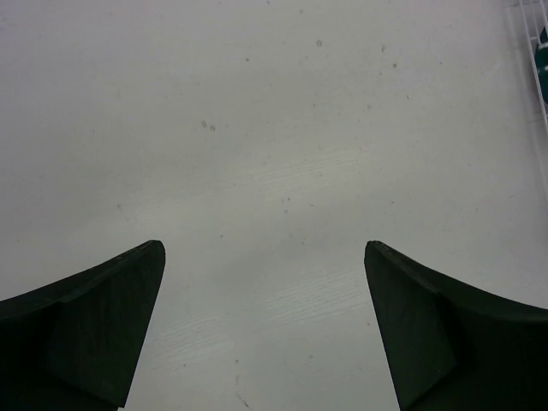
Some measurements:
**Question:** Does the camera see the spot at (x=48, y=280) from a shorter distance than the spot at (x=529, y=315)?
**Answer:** No.

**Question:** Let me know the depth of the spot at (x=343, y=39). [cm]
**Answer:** 44 cm.

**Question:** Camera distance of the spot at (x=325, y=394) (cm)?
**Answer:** 42 cm.

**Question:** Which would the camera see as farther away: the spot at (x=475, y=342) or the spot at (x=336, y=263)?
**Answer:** The spot at (x=336, y=263).

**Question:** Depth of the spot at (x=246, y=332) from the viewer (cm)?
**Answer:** 41 cm.

